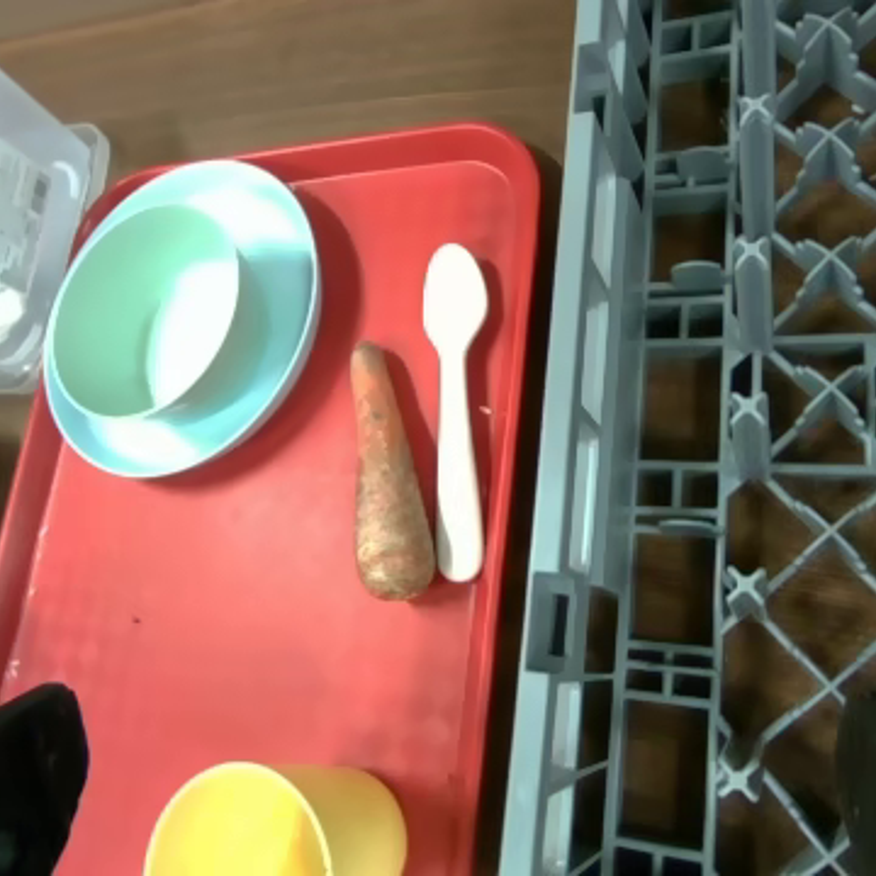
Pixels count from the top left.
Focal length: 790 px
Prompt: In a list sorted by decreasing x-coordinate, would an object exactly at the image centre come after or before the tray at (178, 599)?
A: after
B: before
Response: B

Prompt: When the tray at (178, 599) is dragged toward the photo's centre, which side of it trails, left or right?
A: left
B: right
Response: A

